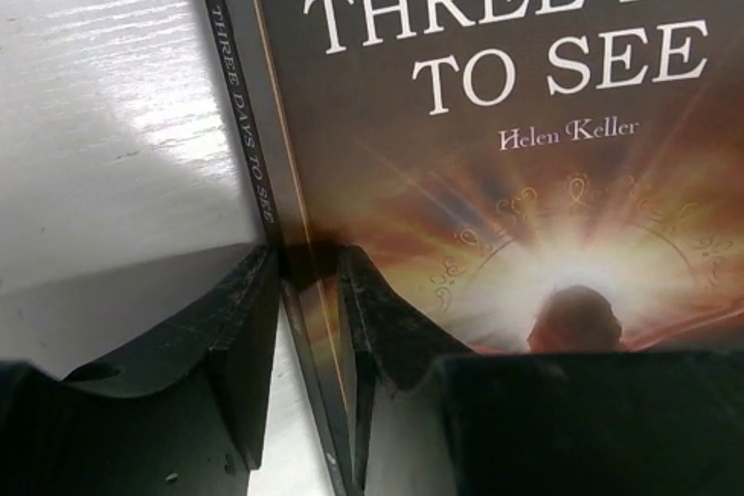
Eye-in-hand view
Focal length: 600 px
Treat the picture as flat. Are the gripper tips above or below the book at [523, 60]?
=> below
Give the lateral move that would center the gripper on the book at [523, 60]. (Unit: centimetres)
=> 4.7 cm right
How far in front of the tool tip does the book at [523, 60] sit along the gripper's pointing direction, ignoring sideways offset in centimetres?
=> 1.9 cm
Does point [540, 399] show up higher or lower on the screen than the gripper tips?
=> lower
